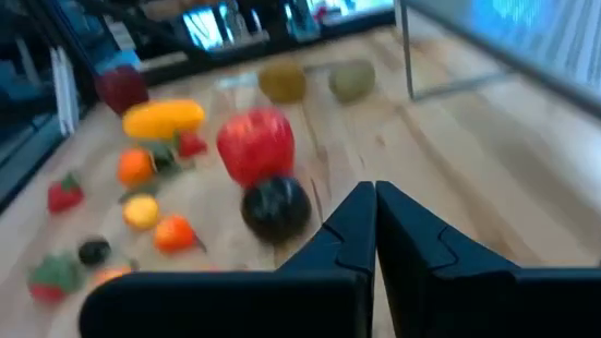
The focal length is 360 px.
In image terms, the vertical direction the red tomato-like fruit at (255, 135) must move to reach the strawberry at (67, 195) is down.
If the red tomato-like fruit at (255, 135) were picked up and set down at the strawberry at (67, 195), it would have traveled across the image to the left.
